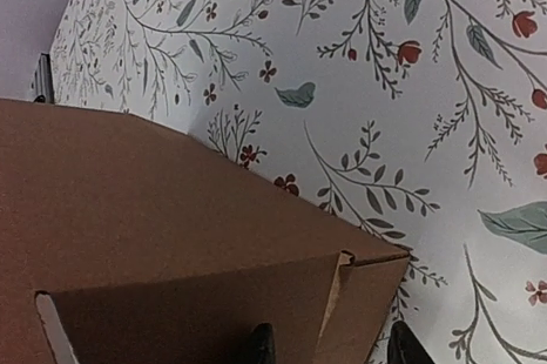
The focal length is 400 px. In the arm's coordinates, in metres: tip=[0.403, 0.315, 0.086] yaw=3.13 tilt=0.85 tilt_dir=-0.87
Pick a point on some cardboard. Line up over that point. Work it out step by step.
Cardboard: at (161, 248)
Going straight down, the gripper lands at: (439, 284)
Gap right in the image ≈ -0.022 m
Gap up in the image ≈ 0.026 m
Image right, in the arm's axes = (cos(yaw), sin(yaw)) = (cos(3.13), sin(3.13)) = (-1.000, 0.012)
Image up, in the arm's axes = (-sin(yaw), cos(yaw)) = (-0.012, -1.000)
Move = gap right × image right + gap up × image up = -0.022 × (-1.000, 0.012) + 0.026 × (-0.012, -1.000) = (0.022, -0.026) m
Goal = tip + move = (0.403, 0.315) + (0.022, -0.026) = (0.425, 0.289) m
Distance to move = √(0.022² + (-0.026)²) = 0.034 m
Lined up before moving (within 0.02 m)? 0.034 ≥ 0.02, so no
